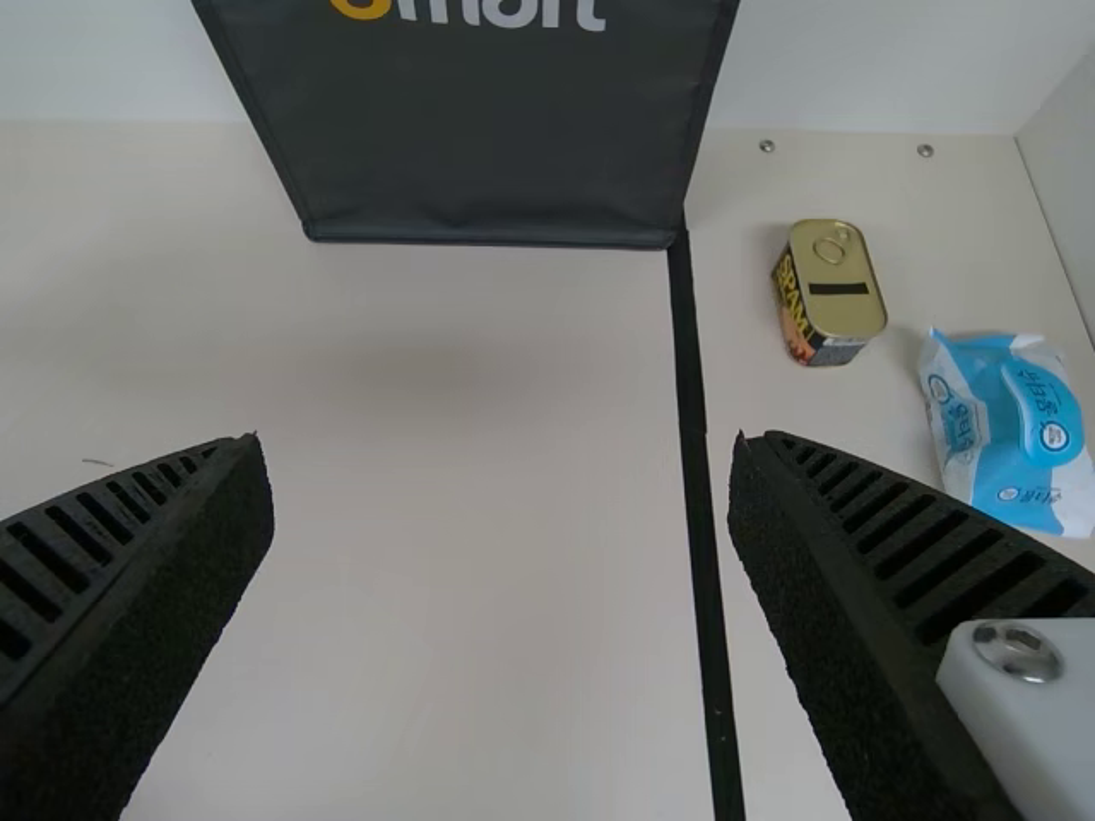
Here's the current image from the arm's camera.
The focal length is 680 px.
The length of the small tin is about 0.110m.
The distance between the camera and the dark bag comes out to 0.438m.
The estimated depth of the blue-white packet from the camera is 0.415m.
